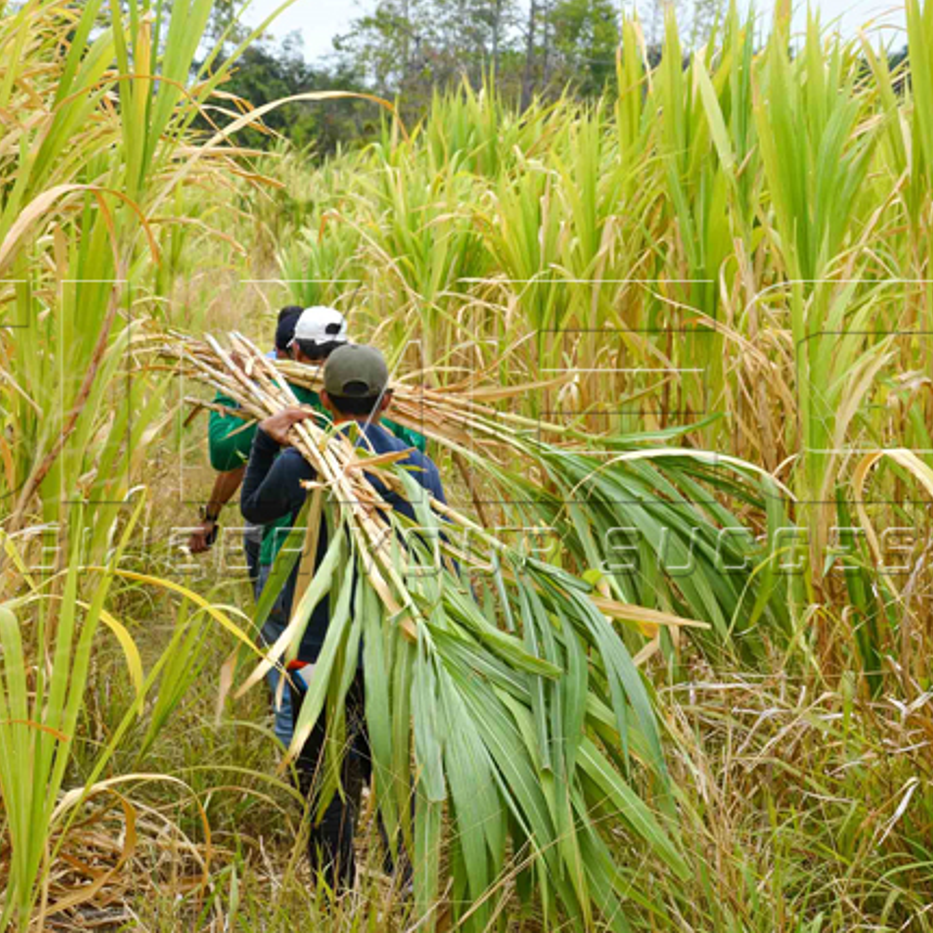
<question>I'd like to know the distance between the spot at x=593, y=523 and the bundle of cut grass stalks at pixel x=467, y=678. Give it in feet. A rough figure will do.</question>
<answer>4 ft.</answer>
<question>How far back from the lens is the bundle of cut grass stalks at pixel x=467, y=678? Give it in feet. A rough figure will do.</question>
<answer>15 ft.</answer>
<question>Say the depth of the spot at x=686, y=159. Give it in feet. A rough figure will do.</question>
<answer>20 ft.</answer>
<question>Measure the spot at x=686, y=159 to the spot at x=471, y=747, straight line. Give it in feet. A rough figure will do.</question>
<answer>9 ft.</answer>
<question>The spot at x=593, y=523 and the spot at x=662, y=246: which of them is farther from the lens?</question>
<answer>The spot at x=662, y=246.</answer>
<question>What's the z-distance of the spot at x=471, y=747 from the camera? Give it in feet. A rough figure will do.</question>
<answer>15 ft.</answer>
